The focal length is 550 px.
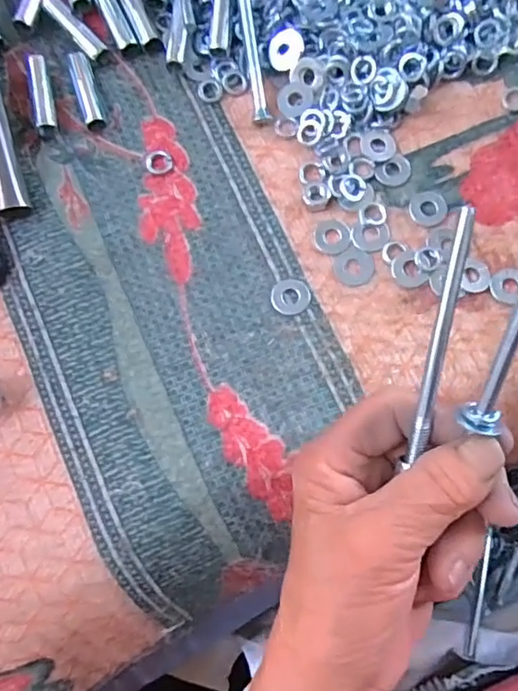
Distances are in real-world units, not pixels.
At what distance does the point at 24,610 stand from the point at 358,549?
157 millimetres

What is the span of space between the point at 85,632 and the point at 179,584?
51 millimetres

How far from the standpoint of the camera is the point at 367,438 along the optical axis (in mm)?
216

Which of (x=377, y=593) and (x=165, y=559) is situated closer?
(x=377, y=593)

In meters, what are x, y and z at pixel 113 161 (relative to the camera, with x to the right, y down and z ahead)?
(-0.076, -0.097, 0.289)

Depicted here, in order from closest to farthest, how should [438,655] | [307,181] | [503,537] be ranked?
[307,181] < [438,655] < [503,537]

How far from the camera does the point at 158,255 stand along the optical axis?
0.279 metres

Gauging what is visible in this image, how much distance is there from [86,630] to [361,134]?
0.281 metres

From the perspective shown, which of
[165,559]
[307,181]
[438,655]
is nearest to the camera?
[165,559]

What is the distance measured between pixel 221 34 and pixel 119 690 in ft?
1.143

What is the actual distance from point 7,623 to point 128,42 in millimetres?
296

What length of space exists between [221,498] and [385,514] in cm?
8.6

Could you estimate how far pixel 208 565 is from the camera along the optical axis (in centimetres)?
26.4

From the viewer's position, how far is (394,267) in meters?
0.273

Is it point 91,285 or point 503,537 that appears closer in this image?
point 91,285

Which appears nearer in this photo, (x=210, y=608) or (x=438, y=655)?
(x=210, y=608)

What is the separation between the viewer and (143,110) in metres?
0.298

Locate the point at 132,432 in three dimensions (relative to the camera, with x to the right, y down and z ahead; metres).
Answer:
(-0.060, 0.041, 0.259)

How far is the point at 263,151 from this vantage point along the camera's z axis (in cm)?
29.0

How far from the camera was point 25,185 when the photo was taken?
282mm

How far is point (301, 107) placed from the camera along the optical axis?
0.290 metres

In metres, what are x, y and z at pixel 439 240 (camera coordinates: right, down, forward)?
(0.089, -0.052, 0.273)

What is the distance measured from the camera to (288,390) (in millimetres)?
260
